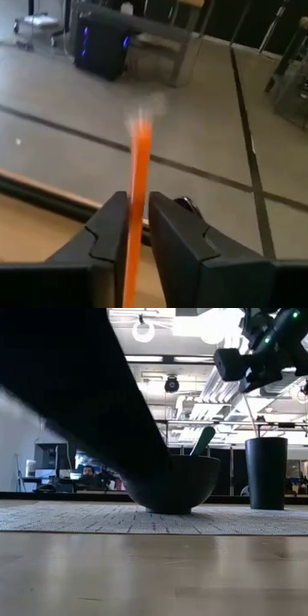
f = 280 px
Kindly provide the distance between the point at (251,162) and the point at (107,49). Give it in feet. Answer in a sentence.
Answer: Measured point to point, the point at (251,162) and the point at (107,49) are 5.1 feet apart.
Compared to the point at (37,99), how much farther from the lens is the point at (41,13), in feet? Answer in a sentence.
Answer: Behind the point at (37,99), at a greater camera distance, sits the point at (41,13), by 3.8 feet.
depth of the point at (107,49)
Give it in feet. Answer in a sentence.
Answer: In camera coordinates, the point at (107,49) has a depth of 8.3 feet.
